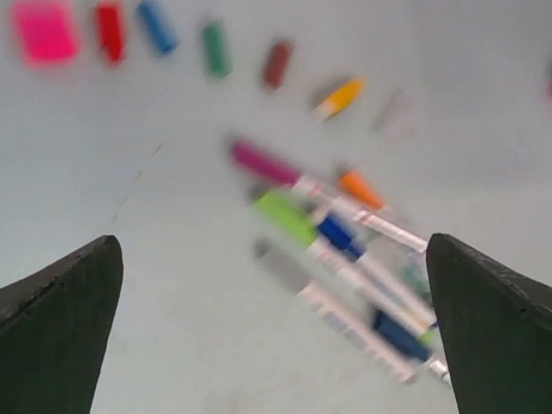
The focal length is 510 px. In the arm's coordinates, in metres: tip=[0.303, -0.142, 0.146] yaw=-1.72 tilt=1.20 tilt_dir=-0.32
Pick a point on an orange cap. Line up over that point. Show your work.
Orange cap: at (351, 182)
Going straight down, the gripper lands at: (173, 286)
Gap right in the picture ≈ 0.106 m
Gap up in the picture ≈ 0.067 m
Picture right, in the arm's axes = (cos(yaw), sin(yaw)) = (cos(-1.72), sin(-1.72)) = (-0.149, -0.989)
Picture up, in the arm's axes = (-sin(yaw), cos(yaw)) = (0.989, -0.149)
Move = gap right × picture right + gap up × picture up = 0.106 × (-0.149, -0.989) + 0.067 × (0.989, -0.149) = (0.050, -0.115) m
New position = tip + move = (0.303, -0.142) + (0.050, -0.115) = (0.353, -0.257) m
Distance to move = √(0.050² + (-0.115)²) = 0.125 m
Lined up before the move (within 0.02 m)? 0.125 ≥ 0.02, so no
